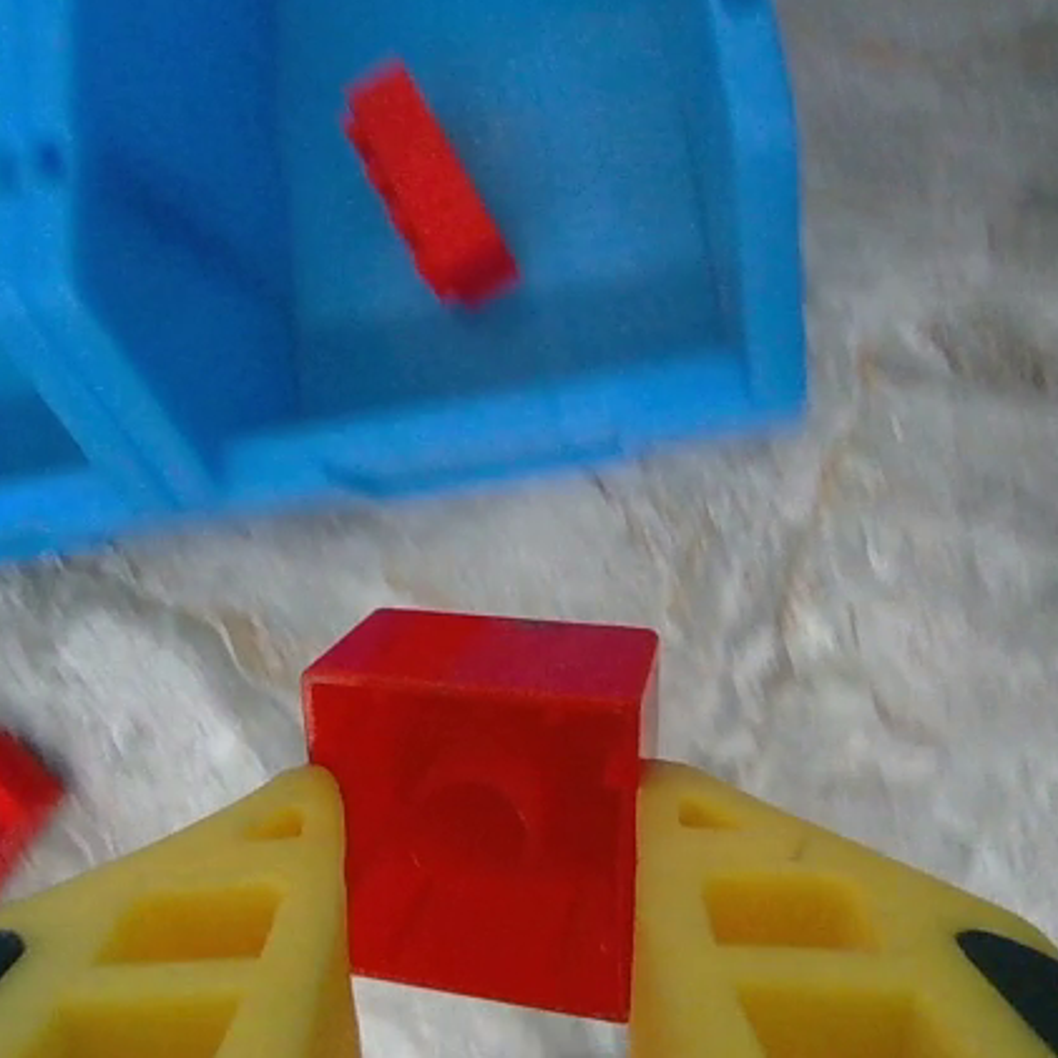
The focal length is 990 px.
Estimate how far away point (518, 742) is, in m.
0.086
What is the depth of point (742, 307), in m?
0.196
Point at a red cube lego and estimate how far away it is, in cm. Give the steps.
Pixel: (481, 818)
Edges: (454, 990), (485, 617)
Size in pixels = sqrt((485 - 454)^2 + (990 - 617)^2) = 374 px
Actual size: about 3.5 cm
Depth = focal length * actual size / size in pixels = 990 * 3.5 / 374 = 9.3 cm
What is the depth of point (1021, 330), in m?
0.256
